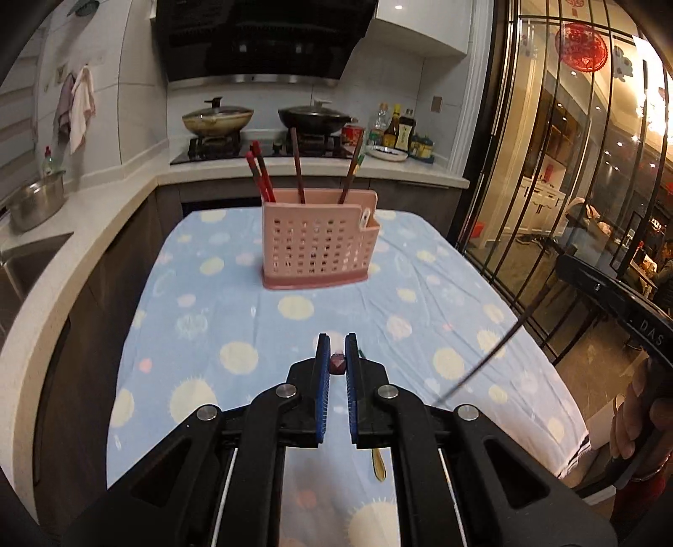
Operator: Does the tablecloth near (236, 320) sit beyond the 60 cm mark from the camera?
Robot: no
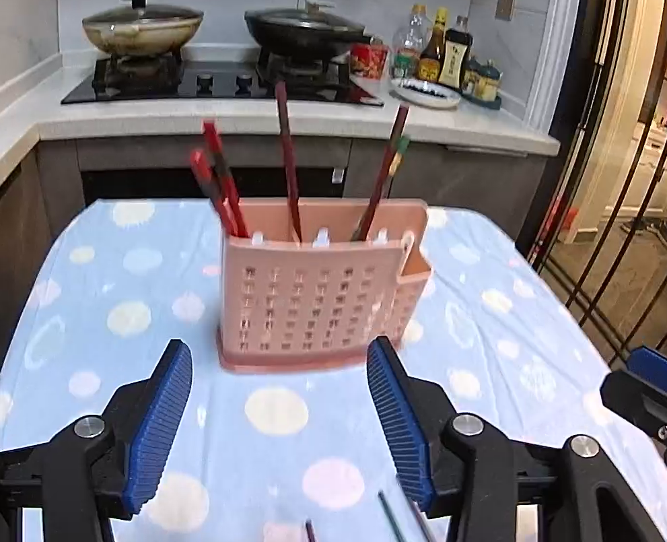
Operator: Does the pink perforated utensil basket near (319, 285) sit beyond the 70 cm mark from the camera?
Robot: no
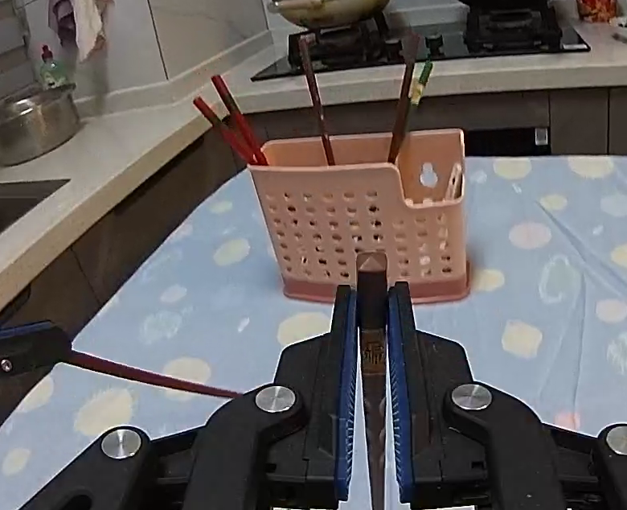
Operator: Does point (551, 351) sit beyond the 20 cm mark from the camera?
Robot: yes
